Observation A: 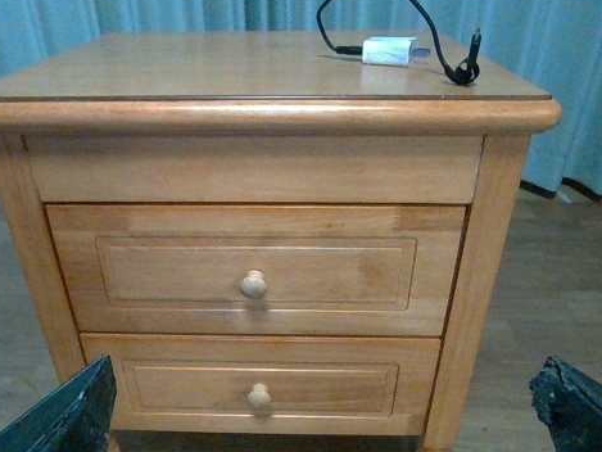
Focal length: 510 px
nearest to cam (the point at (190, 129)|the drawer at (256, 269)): the point at (190, 129)
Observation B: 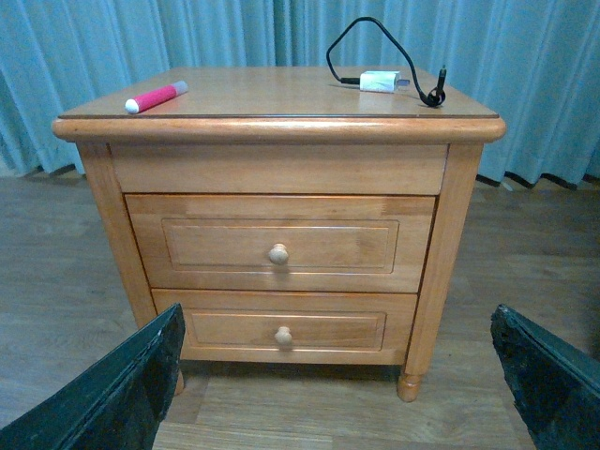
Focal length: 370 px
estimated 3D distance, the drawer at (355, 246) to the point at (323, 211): 0.064 m
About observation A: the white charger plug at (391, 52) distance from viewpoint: 0.487 m
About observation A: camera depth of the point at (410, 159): 0.417 m
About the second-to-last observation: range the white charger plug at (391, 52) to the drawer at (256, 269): 0.237 m
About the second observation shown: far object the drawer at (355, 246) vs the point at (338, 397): the point at (338, 397)
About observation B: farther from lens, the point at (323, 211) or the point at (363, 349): the point at (363, 349)
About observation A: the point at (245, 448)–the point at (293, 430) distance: 0.144 m
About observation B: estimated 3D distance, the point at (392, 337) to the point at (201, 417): 0.345 m
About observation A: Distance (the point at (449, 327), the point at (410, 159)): 0.180 m
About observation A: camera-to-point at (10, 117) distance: 0.389 m
